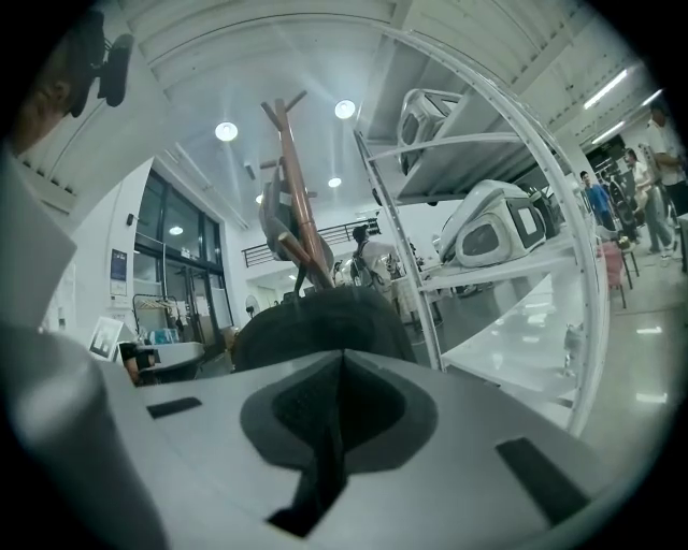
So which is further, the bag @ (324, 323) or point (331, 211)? point (331, 211)
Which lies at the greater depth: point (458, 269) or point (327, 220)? point (327, 220)
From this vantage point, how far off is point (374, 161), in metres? 0.72 m
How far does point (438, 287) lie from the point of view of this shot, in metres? 0.53 m
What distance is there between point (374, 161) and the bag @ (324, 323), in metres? 0.84 m
